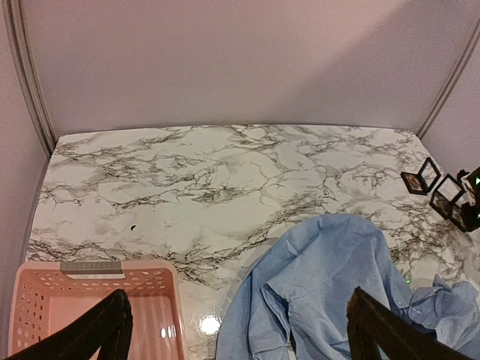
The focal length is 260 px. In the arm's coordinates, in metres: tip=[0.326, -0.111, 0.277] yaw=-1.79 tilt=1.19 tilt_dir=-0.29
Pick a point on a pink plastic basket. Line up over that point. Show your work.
Pink plastic basket: at (54, 292)
Spot straight below the gripper: (204, 350)
Offset right in the picture: about -0.222 m
Offset up in the picture: about 0.042 m
Picture right, in the arm's axes = (cos(yaw), sin(yaw)) = (cos(-1.79), sin(-1.79)) = (-0.217, -0.976)
Picture up, in the arm's axes = (-sin(yaw), cos(yaw)) = (0.976, -0.217)
Move = offset right * picture right + offset up * picture up = -0.222 * (-0.217, -0.976) + 0.042 * (0.976, -0.217) = (0.089, 0.208) m
Target = tip + move = (0.326, -0.111) + (0.089, 0.208) = (0.415, 0.097) m
Distance to move = sqrt(0.089^2 + 0.208^2) = 0.226 m
Lined up already (within 0.02 m)? 0.226 >= 0.02, so no
